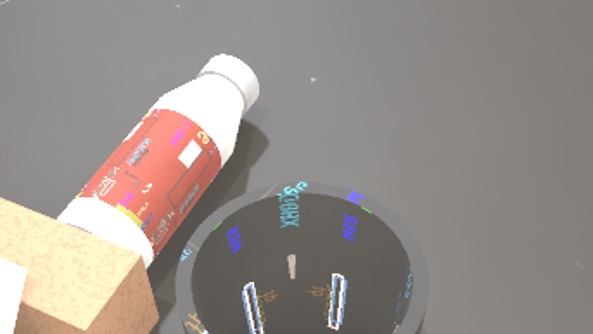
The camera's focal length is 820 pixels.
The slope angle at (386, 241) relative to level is 89°.
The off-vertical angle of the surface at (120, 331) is 0°.
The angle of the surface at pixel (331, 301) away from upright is 4°.
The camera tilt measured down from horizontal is 47°.
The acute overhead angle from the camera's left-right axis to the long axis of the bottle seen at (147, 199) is 64°.
